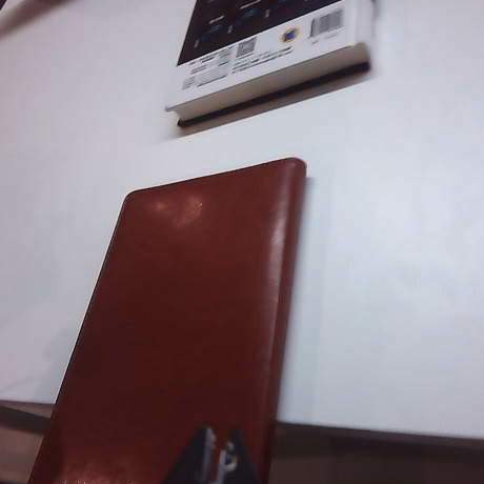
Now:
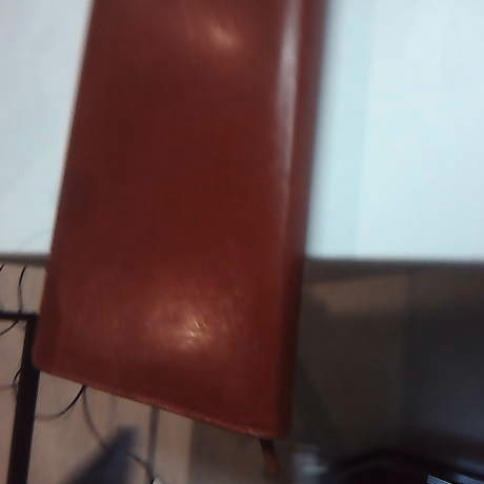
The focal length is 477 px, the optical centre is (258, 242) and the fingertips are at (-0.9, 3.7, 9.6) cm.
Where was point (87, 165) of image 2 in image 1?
[102, 330]
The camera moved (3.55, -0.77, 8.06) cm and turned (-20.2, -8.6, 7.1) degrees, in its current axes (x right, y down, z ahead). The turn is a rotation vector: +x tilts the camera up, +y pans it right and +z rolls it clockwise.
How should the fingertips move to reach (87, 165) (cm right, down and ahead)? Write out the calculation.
In image 1: (102, 330)
Lens distortion: small
Corrected for the turn = (102, 330) rotated by (20.2, 8.6, -7.1) degrees = (181, 174)
Disparity in x = 181 - 87 = 94 px
Pixels from centre = 181 - 258 = -77 px
Depth = (focal length · move right - pixels from centre · move ahead) / disparity = (477 · 3.55 - (-77) · 8.06) / 94 = (1693.35 - (-620.62)) / 94 = 2313.97 / 94 = 24.6 cm
Right of the camera = (x - centre x) · depth / focal length = (87 - 258) · 24.6 / 477 = -8.8 cm
Down from the camera = (y - centre y) · depth / focal length = (165 - 242) · 24.6 / 477 = -4.0 cm
From the fingertips = (right, down, depth) - fingertips = (-8.8, -4.0, 24.6) - (-0.9, 3.7, 9.6) = (-7.9, -7.7, 15.0) cm
If I closed now, would that point be between the fingertips? no
